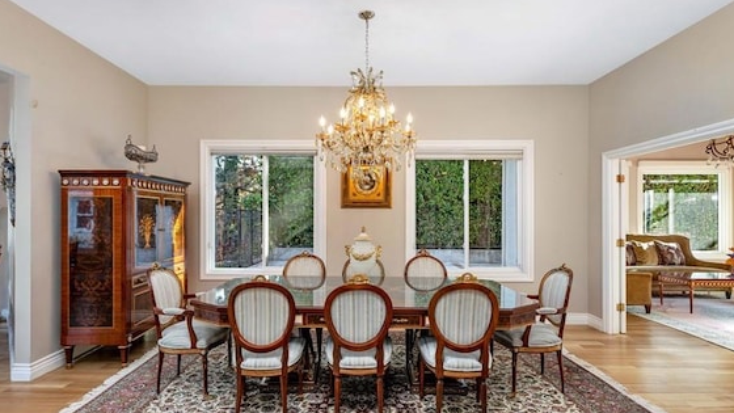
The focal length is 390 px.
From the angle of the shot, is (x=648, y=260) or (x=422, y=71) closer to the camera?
(x=422, y=71)

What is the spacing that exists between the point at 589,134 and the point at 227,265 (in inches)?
186

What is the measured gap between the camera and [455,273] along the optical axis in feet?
15.6

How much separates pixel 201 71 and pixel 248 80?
53cm

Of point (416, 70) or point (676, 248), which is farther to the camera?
point (676, 248)

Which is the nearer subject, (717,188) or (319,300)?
(319,300)

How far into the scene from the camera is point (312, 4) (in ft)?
9.45

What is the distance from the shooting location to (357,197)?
4719 millimetres

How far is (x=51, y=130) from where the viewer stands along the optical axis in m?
3.23

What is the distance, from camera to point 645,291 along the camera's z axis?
5273 millimetres

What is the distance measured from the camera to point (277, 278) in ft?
11.5

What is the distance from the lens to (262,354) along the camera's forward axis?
94.7 inches

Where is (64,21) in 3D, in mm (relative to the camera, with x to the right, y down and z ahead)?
(-2475, -1512, 3104)

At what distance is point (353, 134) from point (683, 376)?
10.9 feet

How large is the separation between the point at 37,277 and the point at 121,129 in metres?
1.82

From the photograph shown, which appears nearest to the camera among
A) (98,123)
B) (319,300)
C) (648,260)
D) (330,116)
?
(319,300)

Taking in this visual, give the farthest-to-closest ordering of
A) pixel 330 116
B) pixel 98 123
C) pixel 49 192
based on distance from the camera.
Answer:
1. pixel 330 116
2. pixel 98 123
3. pixel 49 192

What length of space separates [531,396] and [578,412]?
305 millimetres

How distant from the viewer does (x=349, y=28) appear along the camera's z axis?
128 inches

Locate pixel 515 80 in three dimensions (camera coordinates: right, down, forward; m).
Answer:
(1.72, -1.46, 4.61)

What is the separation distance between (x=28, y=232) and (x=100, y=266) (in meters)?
0.57

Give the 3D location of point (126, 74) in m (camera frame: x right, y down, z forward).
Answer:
(-2.69, -1.48, 4.26)

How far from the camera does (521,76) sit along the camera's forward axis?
4.48 m
